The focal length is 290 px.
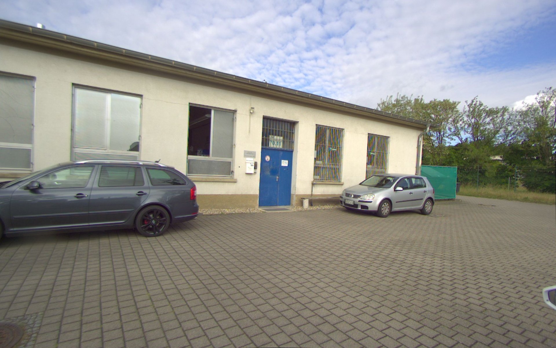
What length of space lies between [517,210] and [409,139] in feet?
18.8

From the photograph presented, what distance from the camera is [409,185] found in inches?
422

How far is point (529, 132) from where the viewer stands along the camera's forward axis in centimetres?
3137

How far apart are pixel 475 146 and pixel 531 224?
36.7m

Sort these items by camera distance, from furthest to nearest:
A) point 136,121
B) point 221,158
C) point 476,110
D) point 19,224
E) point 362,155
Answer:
1. point 476,110
2. point 362,155
3. point 221,158
4. point 136,121
5. point 19,224

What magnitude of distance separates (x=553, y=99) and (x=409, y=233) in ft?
125

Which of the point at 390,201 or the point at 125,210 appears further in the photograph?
the point at 390,201

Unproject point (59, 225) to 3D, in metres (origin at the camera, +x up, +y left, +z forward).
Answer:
(-0.82, 3.82, 4.94)

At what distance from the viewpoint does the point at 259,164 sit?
10580mm

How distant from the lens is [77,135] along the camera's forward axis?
742 centimetres

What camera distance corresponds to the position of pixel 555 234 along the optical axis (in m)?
8.07

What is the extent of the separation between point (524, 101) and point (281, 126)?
3740 cm

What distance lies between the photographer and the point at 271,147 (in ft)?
35.7

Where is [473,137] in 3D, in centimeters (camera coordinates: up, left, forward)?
(536, -2777, 4094)

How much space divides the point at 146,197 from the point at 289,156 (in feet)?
21.6

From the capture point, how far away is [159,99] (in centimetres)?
833

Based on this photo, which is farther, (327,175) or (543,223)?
(327,175)

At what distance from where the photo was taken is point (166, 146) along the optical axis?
8.49m

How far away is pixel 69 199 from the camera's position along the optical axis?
5003 millimetres

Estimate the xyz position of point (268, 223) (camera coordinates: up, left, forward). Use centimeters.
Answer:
(-119, 29, 749)

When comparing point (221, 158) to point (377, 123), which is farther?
point (377, 123)

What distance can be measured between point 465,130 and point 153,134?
4694 cm

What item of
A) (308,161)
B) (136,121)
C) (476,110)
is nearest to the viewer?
(136,121)
